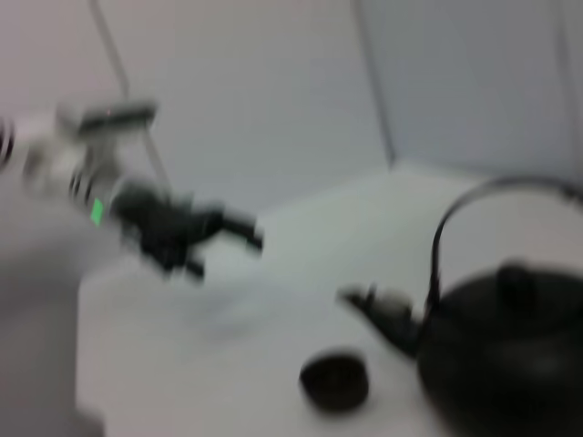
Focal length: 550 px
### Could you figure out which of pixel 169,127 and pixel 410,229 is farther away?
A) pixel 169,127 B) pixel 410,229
A

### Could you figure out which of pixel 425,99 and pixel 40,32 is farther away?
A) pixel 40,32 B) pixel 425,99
B

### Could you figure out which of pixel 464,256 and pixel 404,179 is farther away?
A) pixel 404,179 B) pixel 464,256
A

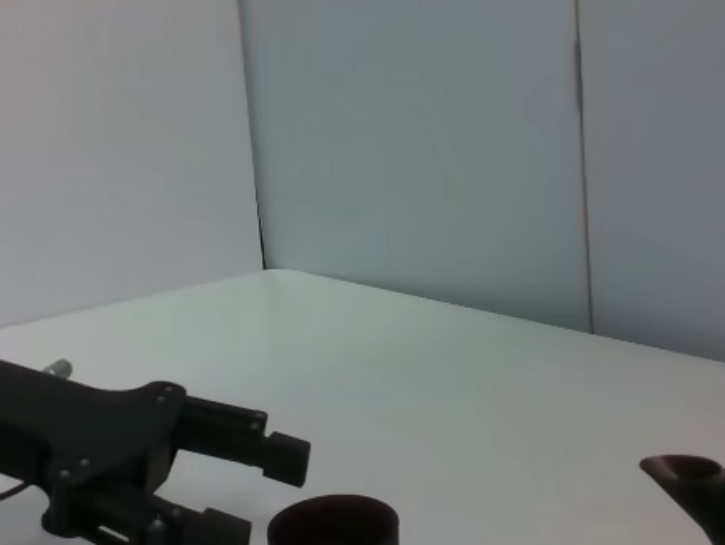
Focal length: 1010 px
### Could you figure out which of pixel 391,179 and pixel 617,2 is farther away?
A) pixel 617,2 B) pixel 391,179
B

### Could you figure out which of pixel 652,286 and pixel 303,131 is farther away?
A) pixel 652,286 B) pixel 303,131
B

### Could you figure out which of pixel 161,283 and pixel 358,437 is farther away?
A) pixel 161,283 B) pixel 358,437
A

